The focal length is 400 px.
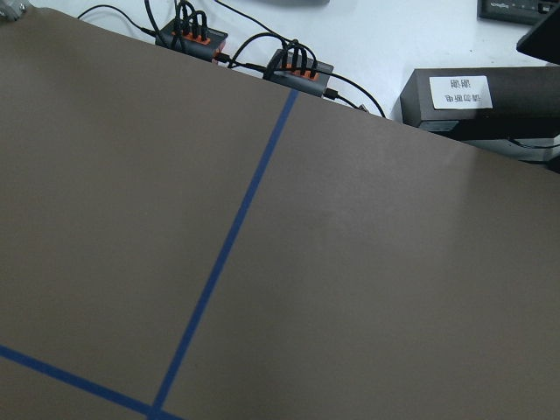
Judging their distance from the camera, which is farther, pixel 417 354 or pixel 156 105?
pixel 156 105

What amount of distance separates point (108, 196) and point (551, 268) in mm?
511

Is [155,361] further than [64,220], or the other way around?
[64,220]

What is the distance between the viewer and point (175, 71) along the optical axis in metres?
0.51

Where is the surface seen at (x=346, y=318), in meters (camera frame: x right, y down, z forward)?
(0.072, 0.118, 0.435)

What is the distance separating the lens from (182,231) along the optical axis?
1.502 ft

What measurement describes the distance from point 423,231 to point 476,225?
6.2 cm

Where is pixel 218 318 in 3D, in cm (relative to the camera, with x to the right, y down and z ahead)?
(-6.6, 11.8, 43.3)

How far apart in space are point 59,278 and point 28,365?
92mm

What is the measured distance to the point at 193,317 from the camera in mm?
434

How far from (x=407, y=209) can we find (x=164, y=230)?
0.28 meters

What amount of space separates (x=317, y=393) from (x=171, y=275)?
19.9 cm

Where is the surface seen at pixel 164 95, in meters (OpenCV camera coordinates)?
(-0.144, -0.140, 0.502)

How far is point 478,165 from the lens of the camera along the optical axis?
48.4 cm

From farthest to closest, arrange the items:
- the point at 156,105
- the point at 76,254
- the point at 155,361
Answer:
1. the point at 156,105
2. the point at 76,254
3. the point at 155,361

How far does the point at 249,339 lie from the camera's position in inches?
16.85

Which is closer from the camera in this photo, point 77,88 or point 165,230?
point 165,230

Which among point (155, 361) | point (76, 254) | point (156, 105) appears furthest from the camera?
point (156, 105)

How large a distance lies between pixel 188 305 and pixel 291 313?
112mm

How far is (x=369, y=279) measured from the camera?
0.45m

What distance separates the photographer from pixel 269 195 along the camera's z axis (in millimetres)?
470

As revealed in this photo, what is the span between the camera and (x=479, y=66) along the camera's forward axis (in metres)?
0.62

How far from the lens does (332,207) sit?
1.534ft
